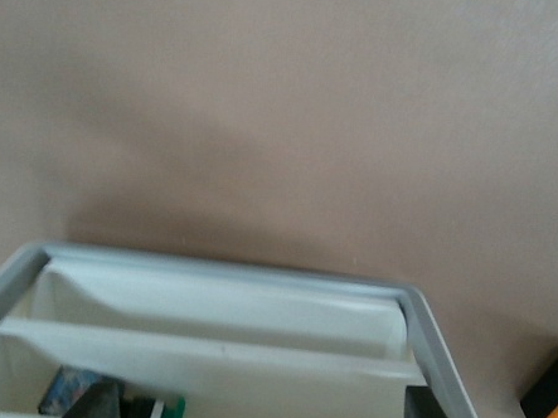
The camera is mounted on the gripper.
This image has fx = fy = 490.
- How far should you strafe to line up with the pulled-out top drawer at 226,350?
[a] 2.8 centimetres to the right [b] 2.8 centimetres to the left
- [b] 2.8 centimetres to the left
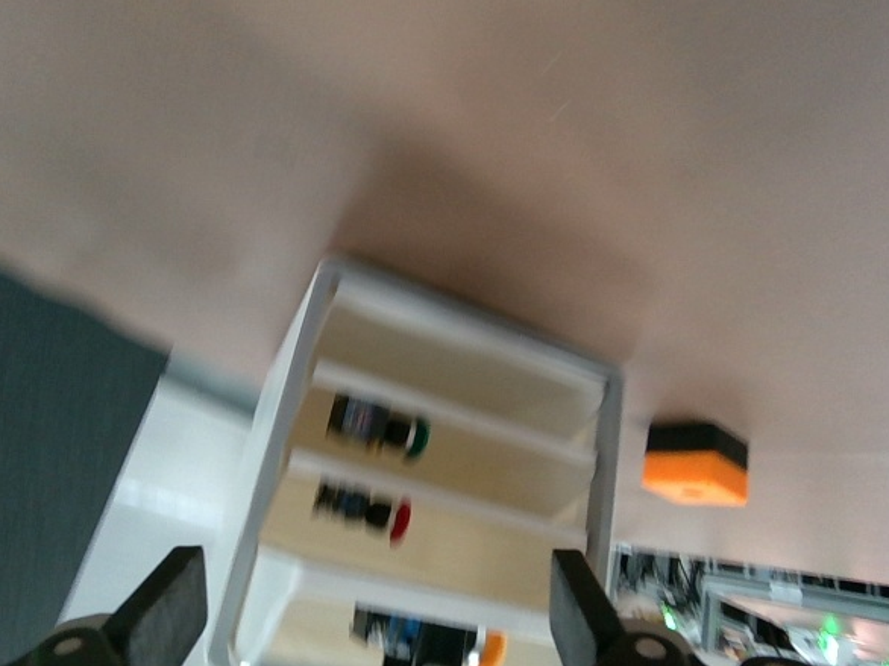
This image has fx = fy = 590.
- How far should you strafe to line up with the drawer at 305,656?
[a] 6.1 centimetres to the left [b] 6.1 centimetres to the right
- [a] 6.1 centimetres to the left
